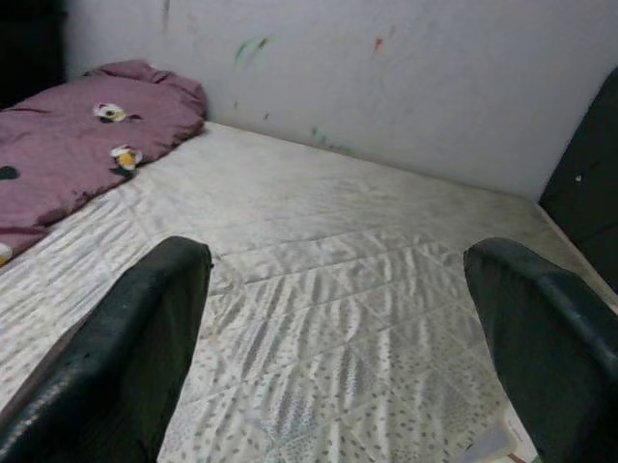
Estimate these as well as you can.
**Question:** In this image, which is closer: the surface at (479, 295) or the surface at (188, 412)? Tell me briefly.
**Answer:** the surface at (479, 295)

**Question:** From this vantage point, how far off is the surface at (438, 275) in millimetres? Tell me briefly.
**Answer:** Roughly 857 millimeters from the viewpoint.

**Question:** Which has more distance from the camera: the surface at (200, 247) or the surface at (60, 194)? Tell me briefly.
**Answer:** The surface at (60, 194), it's more distant.

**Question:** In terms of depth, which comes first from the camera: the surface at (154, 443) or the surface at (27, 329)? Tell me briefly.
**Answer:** It's the surface at (154, 443).

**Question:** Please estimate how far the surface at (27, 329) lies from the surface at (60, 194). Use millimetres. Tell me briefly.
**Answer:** It comes to 349 millimeters.

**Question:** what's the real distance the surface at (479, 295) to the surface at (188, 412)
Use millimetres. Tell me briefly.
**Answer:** Straight line: 473 millimeters.

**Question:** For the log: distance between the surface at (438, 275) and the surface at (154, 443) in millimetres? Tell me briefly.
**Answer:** Roughly 846 millimeters.

